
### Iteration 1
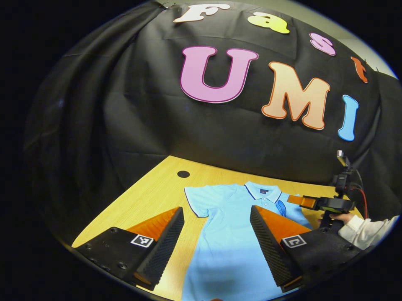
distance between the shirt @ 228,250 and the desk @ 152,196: 0.288 metres

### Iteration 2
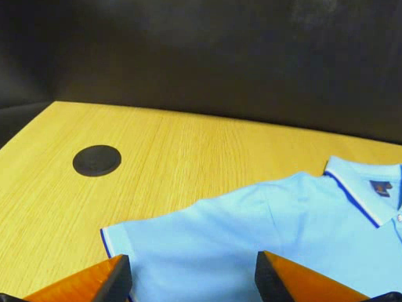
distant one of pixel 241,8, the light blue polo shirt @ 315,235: pixel 241,8

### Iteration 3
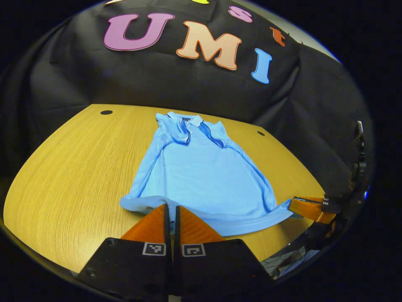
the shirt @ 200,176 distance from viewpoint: 0.285 metres
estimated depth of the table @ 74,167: 0.182 metres
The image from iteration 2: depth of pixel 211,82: 0.301 metres
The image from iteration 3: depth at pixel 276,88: 0.727 metres
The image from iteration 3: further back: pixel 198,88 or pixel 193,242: pixel 198,88
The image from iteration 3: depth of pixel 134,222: 0.158 metres
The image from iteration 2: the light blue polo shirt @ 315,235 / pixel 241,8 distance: 0.270 metres
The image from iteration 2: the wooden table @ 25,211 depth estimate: 0.162 metres
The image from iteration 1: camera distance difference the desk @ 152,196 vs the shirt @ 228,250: 0.167 metres
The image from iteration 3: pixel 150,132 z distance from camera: 0.388 metres
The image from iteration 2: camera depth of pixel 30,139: 0.240 metres
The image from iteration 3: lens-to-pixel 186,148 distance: 0.357 metres
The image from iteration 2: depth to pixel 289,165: 0.261 metres
